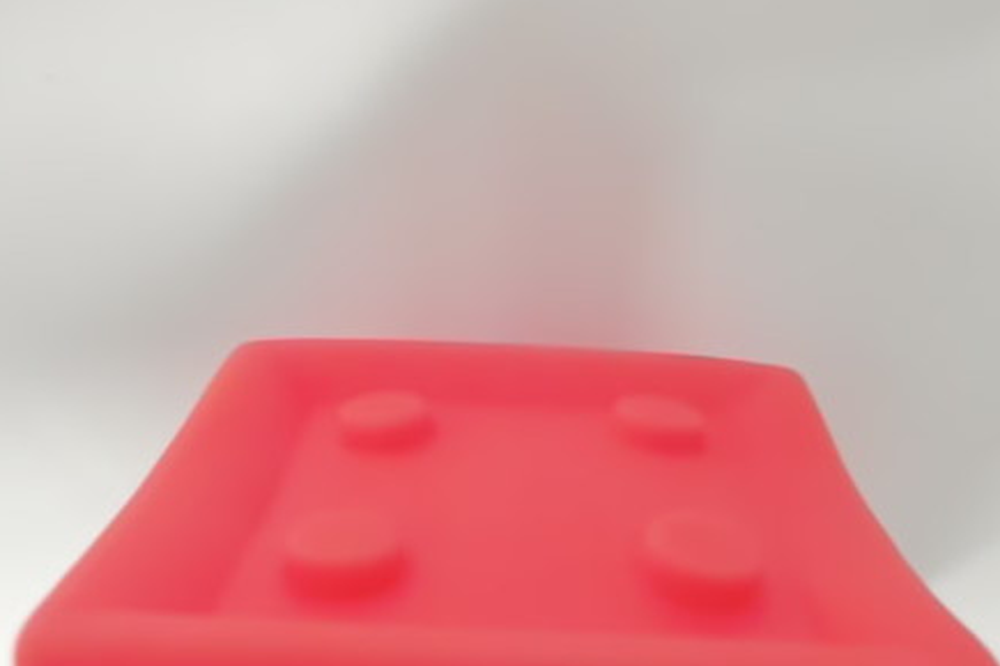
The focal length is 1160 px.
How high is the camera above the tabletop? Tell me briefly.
The camera is at 121 mm.

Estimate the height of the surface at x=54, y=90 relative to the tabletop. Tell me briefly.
Its height is 0 mm.

